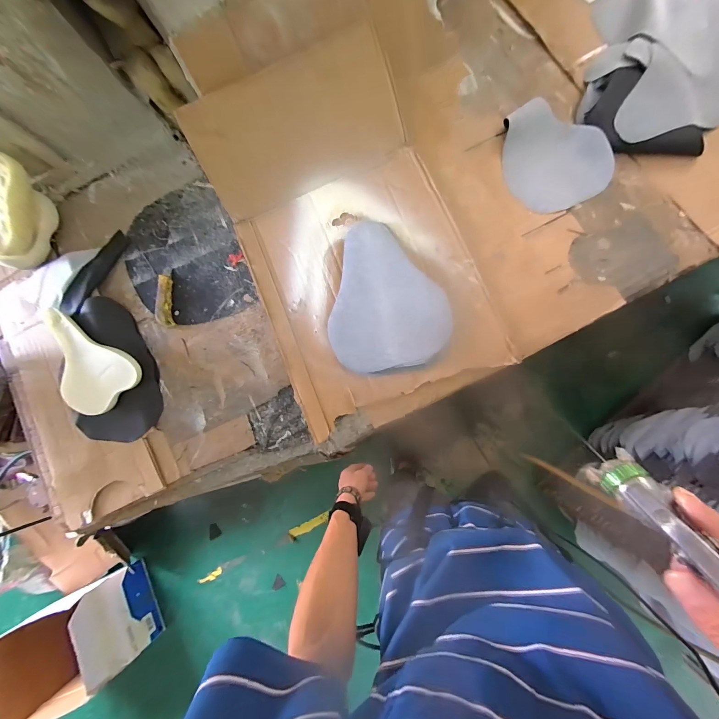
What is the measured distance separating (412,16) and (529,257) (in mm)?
606

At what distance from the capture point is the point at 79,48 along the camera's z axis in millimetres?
608

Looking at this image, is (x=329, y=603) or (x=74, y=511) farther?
(x=74, y=511)

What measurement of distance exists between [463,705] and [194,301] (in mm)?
808

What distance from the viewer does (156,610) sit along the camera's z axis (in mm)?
1476

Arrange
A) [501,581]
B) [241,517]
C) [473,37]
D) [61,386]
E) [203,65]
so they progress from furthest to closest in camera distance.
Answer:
[241,517] > [473,37] > [61,386] > [203,65] > [501,581]

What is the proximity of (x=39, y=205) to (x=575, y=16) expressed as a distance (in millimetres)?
1431

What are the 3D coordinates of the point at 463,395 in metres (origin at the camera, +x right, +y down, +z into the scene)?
(0.471, 0.164, 1.390)

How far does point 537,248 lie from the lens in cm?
67.6

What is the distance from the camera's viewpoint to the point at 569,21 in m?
0.808

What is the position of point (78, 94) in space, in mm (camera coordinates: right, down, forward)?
(-604, -571, 663)

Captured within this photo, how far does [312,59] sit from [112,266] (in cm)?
67.2

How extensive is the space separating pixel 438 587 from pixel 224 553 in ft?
5.078

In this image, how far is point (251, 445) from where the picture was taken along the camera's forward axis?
2.340ft

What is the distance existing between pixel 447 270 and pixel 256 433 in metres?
0.568

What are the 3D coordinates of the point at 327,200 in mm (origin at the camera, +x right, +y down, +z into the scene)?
(-77, -380, 737)

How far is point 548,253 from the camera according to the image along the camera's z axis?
0.672 meters

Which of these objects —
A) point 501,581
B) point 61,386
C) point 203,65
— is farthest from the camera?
point 61,386

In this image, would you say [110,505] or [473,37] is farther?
[473,37]

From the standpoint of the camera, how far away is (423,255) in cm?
68.8

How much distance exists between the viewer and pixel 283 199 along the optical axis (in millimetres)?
747

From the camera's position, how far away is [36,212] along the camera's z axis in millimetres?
728
